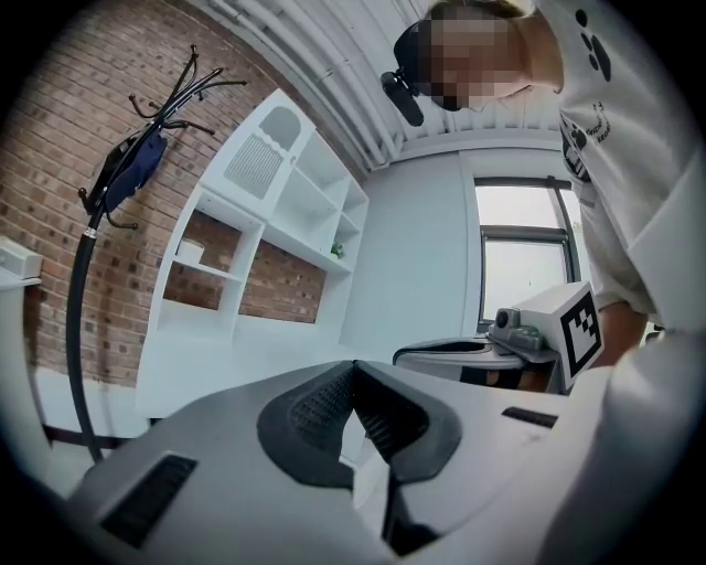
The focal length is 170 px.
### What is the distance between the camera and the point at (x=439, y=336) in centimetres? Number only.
108.2

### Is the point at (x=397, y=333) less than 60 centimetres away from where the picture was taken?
no

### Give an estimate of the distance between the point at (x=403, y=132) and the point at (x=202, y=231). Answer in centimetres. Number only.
213.2

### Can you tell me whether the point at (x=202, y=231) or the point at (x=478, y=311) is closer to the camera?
point at (x=202, y=231)

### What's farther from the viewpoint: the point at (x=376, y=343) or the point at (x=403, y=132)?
point at (x=403, y=132)

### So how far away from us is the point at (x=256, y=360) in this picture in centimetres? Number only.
50.7

